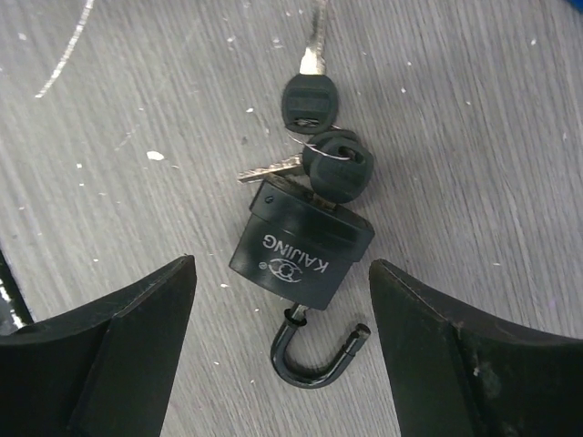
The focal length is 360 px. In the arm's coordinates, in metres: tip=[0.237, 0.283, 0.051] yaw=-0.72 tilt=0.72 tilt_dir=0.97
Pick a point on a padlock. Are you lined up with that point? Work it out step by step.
Padlock: pixel (301, 250)
Where the gripper would land, going straight down: (284, 257)
Gap right in the image ≈ 0.007 m
Gap up in the image ≈ 0.003 m
Image right, in the arm's axes = (cos(yaw), sin(yaw)) = (cos(-0.72), sin(-0.72)) = (0.752, -0.659)
Image up, in the arm's axes = (-sin(yaw), cos(yaw)) = (0.659, 0.752)
Move = gap right × image right + gap up × image up = 0.007 × (0.752, -0.659) + 0.003 × (0.659, 0.752) = (0.007, -0.002) m
New position = tip + move = (0.237, 0.283) + (0.007, -0.002) = (0.244, 0.281) m
Length of the move = √(0.007² + (-0.002)²) = 0.007 m
Lined up (within 0.02 m)? 0.007 < 0.02, so yes
